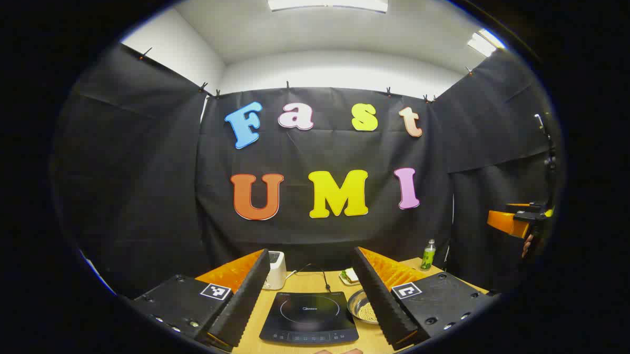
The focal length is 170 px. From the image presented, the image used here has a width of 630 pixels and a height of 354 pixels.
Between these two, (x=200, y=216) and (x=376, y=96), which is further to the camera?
(x=376, y=96)

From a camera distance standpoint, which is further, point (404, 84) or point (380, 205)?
point (404, 84)

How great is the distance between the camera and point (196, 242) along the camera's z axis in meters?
0.731

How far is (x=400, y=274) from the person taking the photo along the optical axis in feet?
0.285

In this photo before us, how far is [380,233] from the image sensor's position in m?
0.884

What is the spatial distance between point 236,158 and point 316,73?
52.12 inches

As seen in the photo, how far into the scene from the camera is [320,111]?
38.46 inches

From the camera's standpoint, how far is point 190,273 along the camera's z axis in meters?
0.595

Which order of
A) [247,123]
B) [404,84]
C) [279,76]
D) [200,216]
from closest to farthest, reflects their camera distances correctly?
1. [200,216]
2. [247,123]
3. [404,84]
4. [279,76]

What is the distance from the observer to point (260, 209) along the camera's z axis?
87.4 cm

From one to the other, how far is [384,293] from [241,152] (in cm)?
100.6

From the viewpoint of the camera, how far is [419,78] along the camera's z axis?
1.237 metres

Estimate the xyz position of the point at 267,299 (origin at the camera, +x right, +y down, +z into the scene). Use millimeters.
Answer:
(-183, 544, 471)

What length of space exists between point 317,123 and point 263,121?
0.331 meters

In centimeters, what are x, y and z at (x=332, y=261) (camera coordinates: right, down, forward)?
(9.7, 53.9, 83.8)

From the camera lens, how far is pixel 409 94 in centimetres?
108.9

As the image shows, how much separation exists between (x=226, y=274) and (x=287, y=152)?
2.892ft

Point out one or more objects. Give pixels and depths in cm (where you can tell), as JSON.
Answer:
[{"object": "green bottle", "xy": [428, 255], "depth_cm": 56.6}, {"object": "pot", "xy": [358, 303]}, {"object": "black induction cooktop", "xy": [308, 316]}]
